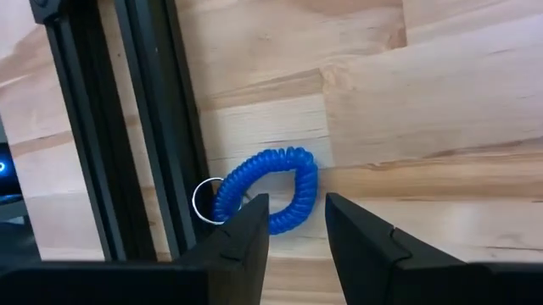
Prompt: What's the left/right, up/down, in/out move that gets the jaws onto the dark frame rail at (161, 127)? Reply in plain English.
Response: 64 mm left, 23 mm up and 32 mm forward, relative to the hand.

